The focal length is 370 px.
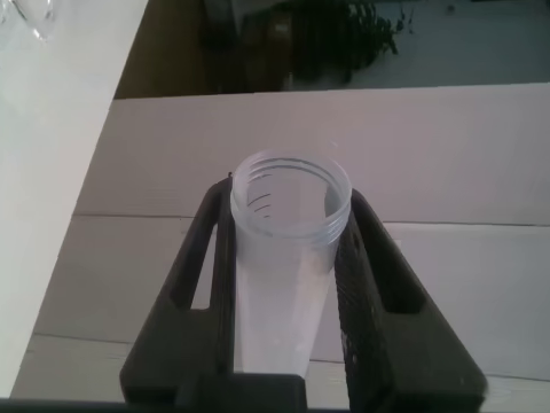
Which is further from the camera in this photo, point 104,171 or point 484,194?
point 104,171

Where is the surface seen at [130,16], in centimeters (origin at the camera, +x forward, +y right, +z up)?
(50.4, -20.1, 26.3)

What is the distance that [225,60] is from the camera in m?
3.184

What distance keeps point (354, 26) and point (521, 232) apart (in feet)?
9.180

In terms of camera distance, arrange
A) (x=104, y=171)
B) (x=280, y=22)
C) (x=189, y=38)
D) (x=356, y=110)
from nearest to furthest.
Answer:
(x=356, y=110)
(x=104, y=171)
(x=189, y=38)
(x=280, y=22)

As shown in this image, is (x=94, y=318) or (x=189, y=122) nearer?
(x=94, y=318)

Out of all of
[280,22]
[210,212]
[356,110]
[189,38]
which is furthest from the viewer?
[280,22]

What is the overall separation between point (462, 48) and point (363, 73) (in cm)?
84.1

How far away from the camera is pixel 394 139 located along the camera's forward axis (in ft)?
3.570

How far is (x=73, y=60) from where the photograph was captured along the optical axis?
0.386 metres

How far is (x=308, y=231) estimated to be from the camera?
0.340 feet

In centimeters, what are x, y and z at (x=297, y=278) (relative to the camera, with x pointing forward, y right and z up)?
(11.6, 0.7, -2.2)

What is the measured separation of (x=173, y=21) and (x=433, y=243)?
2350 millimetres

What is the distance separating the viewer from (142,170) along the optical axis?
120.7 centimetres

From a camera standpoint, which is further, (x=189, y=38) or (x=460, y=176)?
(x=189, y=38)

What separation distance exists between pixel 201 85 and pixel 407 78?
1764 millimetres

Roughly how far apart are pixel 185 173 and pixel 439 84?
109.05 inches

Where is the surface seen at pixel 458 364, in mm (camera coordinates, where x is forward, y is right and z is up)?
(69, 33, -29)

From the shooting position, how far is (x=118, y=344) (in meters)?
1.019

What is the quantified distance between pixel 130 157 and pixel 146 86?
44.34 inches

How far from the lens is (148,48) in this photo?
2180 mm

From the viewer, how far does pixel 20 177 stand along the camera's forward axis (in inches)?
12.30

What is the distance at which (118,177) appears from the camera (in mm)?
1215
